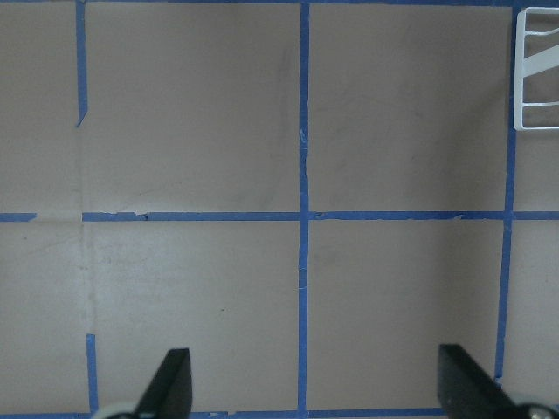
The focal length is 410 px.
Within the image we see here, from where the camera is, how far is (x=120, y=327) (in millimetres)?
471

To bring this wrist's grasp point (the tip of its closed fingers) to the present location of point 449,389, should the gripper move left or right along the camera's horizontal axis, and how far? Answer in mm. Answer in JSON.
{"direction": "right", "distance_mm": 44}

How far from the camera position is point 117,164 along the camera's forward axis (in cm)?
45.3

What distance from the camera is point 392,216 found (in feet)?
1.531

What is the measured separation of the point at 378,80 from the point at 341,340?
0.988ft

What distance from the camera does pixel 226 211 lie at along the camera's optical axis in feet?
1.514

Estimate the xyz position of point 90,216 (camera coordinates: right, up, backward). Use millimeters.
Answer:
(-215, -8, -458)

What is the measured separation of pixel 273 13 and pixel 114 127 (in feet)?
0.704

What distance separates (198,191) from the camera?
45.8 centimetres

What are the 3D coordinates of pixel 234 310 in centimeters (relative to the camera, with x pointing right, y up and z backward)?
(-5.4, -11.7, -47.3)

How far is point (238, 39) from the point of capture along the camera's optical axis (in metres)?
0.444

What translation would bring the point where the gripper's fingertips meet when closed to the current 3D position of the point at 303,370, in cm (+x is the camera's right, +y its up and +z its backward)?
(1.5, -13.3, -32.1)

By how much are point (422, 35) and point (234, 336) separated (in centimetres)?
40.2

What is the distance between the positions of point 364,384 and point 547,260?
0.261 m

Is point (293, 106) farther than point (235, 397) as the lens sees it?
No

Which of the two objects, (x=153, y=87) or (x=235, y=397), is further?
(x=235, y=397)

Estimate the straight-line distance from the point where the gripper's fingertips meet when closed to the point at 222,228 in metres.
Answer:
0.315

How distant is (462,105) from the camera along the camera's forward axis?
45.7 centimetres

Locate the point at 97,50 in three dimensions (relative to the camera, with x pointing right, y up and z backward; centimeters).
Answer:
(-20.0, 17.4, -44.1)

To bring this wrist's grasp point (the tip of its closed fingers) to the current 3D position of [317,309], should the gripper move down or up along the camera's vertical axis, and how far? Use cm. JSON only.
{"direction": "down", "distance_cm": 5.9}

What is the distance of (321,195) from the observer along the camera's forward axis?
463 mm

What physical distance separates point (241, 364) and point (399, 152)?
307 mm

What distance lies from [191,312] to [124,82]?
26.9 centimetres

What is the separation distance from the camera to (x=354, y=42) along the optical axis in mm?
448
